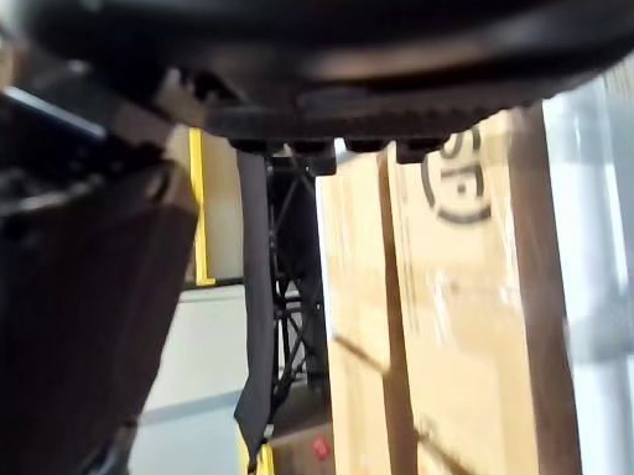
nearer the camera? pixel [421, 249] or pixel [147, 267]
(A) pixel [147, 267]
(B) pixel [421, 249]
A

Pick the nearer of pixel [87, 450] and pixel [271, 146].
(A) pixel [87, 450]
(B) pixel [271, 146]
A

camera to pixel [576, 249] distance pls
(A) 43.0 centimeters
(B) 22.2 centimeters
B

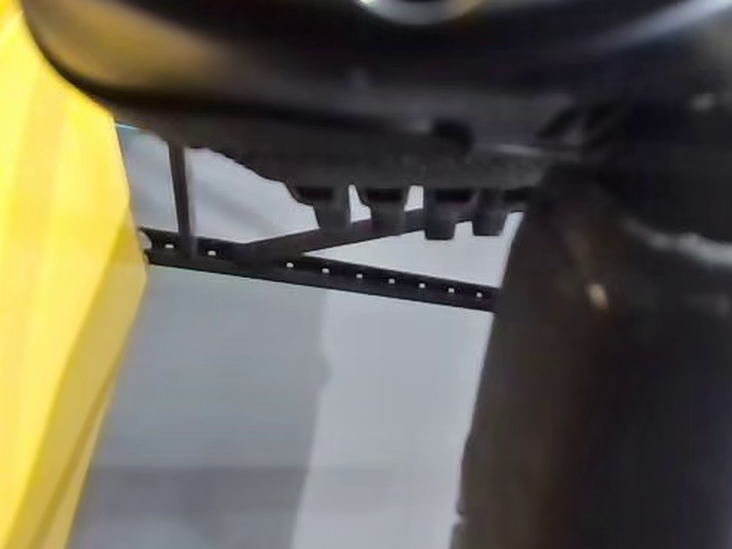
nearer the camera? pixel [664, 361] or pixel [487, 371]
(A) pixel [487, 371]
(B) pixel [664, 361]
B

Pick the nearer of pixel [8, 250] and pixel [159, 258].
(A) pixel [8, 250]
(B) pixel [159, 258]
A

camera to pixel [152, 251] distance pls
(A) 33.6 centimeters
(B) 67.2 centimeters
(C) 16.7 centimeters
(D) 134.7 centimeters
B

